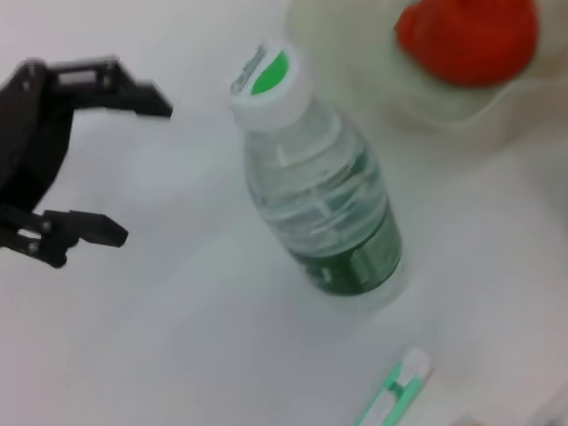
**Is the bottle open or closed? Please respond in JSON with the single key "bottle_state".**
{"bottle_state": "closed"}

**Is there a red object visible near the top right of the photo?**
Yes, there is.

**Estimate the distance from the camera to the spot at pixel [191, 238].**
40.2 centimeters

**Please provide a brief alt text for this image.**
Robot gripper beside a plastic bottle on a white surface

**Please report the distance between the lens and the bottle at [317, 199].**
24.4 centimeters

